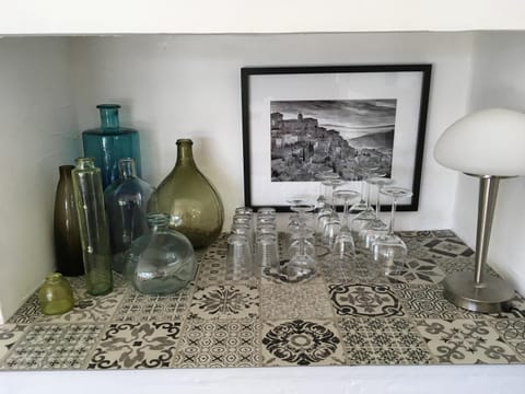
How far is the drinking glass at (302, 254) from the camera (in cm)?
115.6
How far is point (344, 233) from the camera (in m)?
1.175
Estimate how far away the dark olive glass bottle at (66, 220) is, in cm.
110.0
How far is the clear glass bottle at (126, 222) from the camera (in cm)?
117.7
